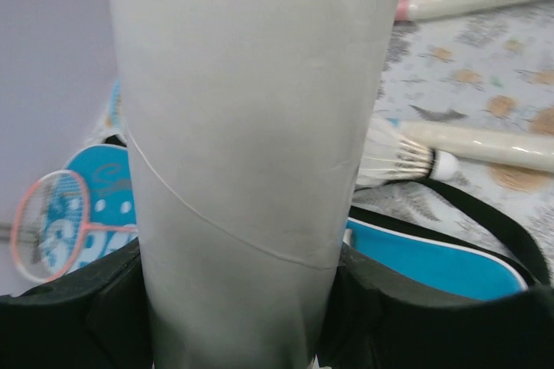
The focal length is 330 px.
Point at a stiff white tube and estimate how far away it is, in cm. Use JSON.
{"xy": [535, 151], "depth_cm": 24.4}
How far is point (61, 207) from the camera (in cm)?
58.9
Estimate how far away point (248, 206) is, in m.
0.07
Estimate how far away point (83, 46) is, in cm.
56.7
